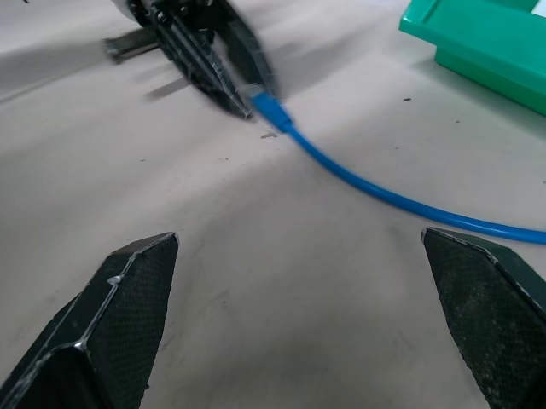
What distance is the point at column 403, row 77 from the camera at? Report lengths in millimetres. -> 190 millimetres
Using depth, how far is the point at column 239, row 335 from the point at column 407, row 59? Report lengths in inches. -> 7.3 inches
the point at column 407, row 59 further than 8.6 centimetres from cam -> yep
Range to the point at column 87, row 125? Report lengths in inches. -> 7.4 inches
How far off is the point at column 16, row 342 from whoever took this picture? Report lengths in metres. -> 0.109 metres
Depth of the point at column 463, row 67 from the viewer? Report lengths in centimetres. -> 18.1 centimetres
